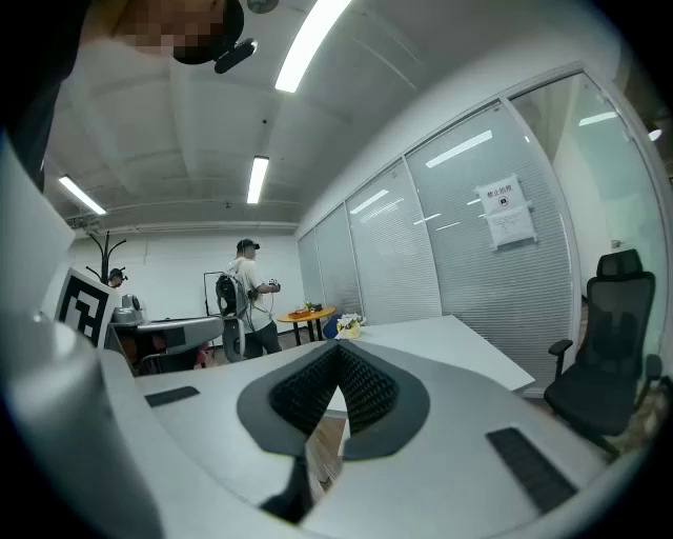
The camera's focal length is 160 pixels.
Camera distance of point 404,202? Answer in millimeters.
1591

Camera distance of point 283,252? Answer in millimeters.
4455

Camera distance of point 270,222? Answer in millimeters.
3869

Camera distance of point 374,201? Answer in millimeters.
1953

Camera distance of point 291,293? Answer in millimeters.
4305

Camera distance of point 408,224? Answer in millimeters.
1584

